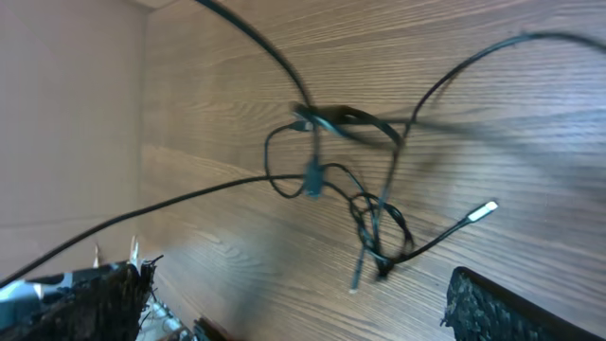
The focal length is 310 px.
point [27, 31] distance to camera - 71.2 centimetres
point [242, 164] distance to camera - 58.5 centimetres
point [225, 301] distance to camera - 63.1 centimetres
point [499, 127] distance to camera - 30.3 centimetres
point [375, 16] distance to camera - 39.3 centimetres
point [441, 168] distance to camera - 34.0 centimetres
